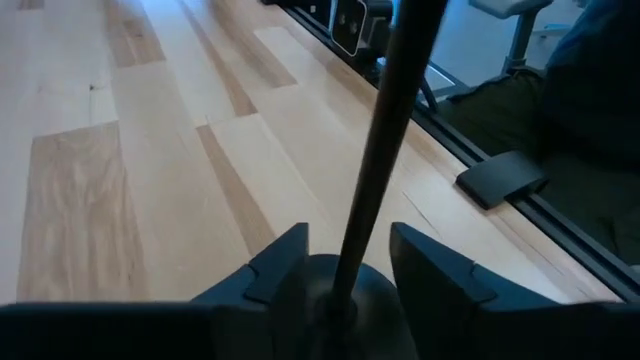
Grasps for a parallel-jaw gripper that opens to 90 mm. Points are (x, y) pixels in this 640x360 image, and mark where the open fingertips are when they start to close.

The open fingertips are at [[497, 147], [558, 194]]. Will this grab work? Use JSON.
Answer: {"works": true}

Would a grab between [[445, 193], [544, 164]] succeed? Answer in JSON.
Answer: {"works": true}

